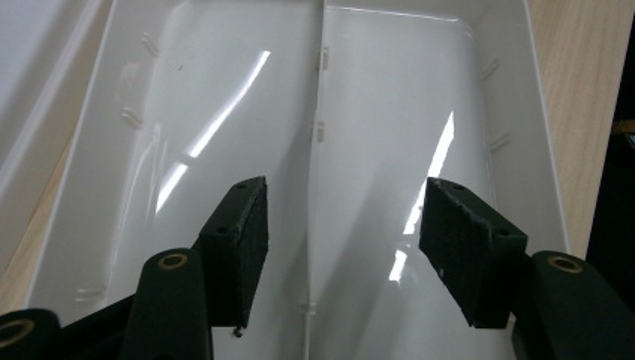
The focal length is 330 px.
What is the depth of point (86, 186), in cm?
12.4
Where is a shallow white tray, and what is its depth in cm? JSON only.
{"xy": [345, 98], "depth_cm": 16.2}
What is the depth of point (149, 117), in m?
0.155
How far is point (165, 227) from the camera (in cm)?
14.1
